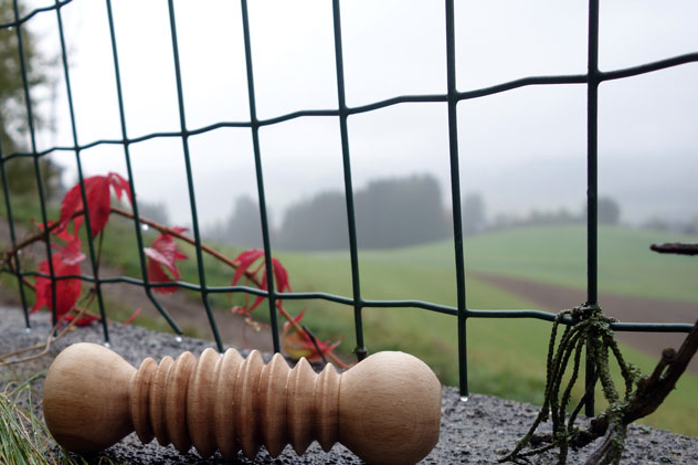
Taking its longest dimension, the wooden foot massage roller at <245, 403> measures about 16.9 cm.
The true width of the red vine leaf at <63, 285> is 3.9 cm.
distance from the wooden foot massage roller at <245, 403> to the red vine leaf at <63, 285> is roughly 35.7 cm
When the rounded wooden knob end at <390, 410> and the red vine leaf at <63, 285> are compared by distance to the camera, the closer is the rounded wooden knob end.
